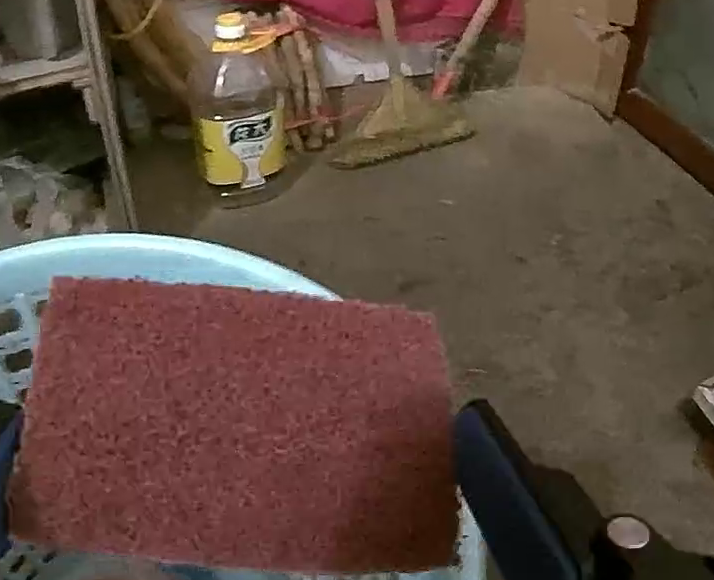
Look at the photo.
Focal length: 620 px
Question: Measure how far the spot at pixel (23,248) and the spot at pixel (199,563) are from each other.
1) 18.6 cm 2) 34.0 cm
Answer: 1

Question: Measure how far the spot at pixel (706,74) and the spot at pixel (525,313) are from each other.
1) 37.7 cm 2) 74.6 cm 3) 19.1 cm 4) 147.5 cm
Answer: 2

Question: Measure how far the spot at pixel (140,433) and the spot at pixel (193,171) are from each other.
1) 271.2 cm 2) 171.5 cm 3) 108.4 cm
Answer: 3

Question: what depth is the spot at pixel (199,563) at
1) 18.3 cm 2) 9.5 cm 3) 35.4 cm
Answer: 2

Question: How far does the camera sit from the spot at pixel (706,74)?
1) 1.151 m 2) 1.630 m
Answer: 1

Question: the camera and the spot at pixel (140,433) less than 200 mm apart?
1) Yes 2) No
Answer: 1

